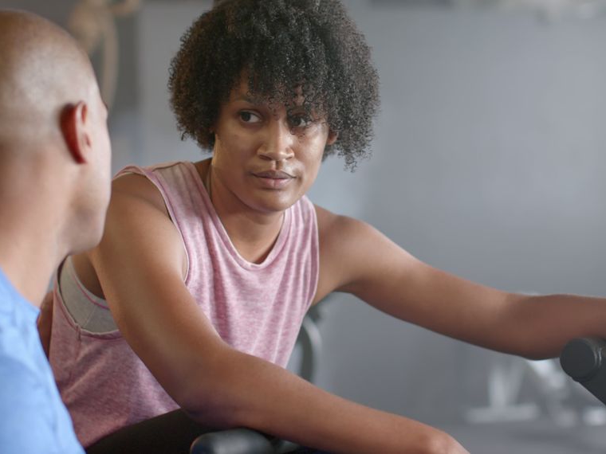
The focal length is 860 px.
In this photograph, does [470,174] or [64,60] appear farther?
[470,174]

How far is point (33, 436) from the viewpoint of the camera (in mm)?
706

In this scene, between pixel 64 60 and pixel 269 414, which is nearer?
pixel 64 60

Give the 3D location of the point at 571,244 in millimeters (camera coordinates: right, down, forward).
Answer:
(1188, 79, 3790)

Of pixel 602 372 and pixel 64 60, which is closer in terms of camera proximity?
pixel 64 60

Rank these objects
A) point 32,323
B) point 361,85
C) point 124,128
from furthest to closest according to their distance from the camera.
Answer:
point 124,128 > point 361,85 > point 32,323

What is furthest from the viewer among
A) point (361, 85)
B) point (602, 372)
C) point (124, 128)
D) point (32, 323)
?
point (124, 128)

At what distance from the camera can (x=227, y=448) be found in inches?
37.8

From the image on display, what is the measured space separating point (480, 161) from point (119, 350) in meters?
2.57

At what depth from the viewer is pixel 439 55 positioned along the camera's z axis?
361 cm

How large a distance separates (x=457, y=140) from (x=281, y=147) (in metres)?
2.37

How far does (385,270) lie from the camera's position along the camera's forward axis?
161 cm

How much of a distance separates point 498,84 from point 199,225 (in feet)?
8.25

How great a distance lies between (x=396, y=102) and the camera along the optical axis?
3571mm

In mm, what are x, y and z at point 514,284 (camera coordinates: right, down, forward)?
(925, 253, 3744)

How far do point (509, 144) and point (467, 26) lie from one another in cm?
53

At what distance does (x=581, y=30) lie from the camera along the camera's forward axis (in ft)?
12.1

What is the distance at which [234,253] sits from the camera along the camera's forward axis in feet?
4.81

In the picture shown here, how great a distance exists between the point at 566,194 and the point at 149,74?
1861 millimetres

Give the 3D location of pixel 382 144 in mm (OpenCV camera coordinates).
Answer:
(331, -344, 3580)

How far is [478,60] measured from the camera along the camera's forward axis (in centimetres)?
364

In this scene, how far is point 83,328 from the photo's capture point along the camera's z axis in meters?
1.41

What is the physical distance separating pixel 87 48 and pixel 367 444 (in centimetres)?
269
